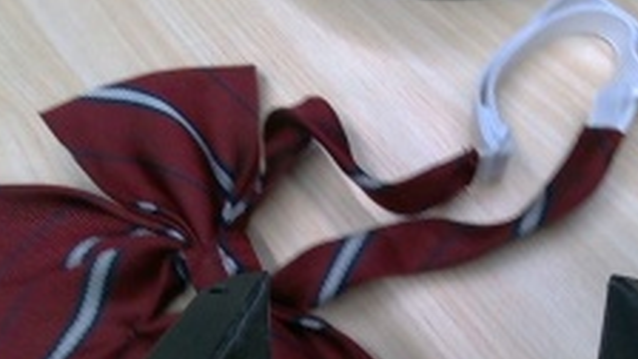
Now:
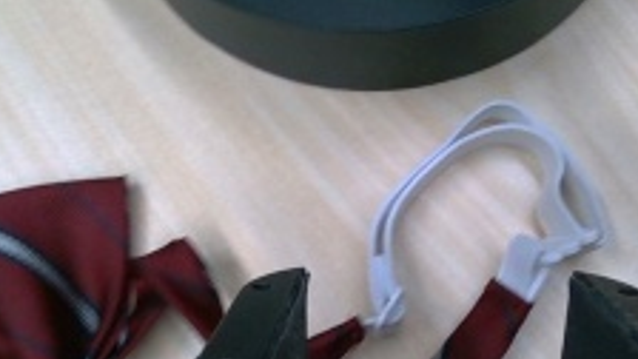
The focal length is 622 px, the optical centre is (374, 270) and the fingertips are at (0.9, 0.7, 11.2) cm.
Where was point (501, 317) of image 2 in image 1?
[597, 149]
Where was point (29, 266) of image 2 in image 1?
[182, 124]
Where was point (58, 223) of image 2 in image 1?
[200, 99]
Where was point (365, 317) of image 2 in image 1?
[480, 150]
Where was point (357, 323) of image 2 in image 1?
[475, 153]
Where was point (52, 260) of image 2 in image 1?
[196, 126]
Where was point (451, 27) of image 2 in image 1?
out of view
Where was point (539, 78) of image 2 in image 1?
out of view
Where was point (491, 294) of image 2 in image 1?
[584, 141]
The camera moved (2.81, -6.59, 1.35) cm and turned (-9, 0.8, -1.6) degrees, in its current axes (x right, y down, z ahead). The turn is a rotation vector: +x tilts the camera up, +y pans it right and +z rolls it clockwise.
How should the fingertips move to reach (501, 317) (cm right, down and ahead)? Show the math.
Match in image 1: (597, 149)
Lens distortion: small
Without the rotation = (597, 149) rotated by (9, -0.8, 1.6) degrees = (602, 51)
Parallax in y = 51 - 317 = -266 px
Pixels from centre = 51 - 270 = -219 px
Depth = (focal length * move down - pixels from centre * move ahead) / parallax = (622 * (-6.59) - (-219) * 1.35) / (-266) = (-4098.98 - (-295.65)) / (-266) = -3803.33 / (-266) = 14.3 cm
Right of the camera = (x - centre x) * depth / focal length = (501 - 374) * 14.3 / 622 = 2.9 cm
Down from the camera = (y - centre y) * depth / focal length = (317 - 270) * 14.3 / 622 = 1.1 cm
Offset = (right, down, depth) - fingertips = (2.9, 1.1, 14.3) - (0.9, 0.7, 11.2) = (2.0, 0.4, 3.1) cm
Between the fingers? no
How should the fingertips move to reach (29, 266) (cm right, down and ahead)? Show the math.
Match in image 1: (182, 124)
Lens distortion: small
Without the rotation = (182, 124) rotated by (9, -0.8, 1.6) degrees = (168, 9)
Parallax in y = 9 - 266 = -257 px
Pixels from centre = 9 - 270 = -261 px
Depth = (focal length * move down - pixels from centre * move ahead) / parallax = (622 * (-6.59) - (-261) * 1.35) / (-257) = (-4098.98 - (-352.35)) / (-257) = -3746.63 / (-257) = 14.6 cm
Right of the camera = (x - centre x) * depth / focal length = (29 - 374) * 14.6 / 622 = -8.1 cm
Down from the camera = (y - centre y) * depth / focal length = (266 - 270) * 14.6 / 622 = -0.1 cm
Offset = (right, down, depth) - fingertips = (-8.1, -0.1, 14.6) - (0.9, 0.7, 11.2) = (-9.0, -0.8, 3.4) cm
Between the fingers? no
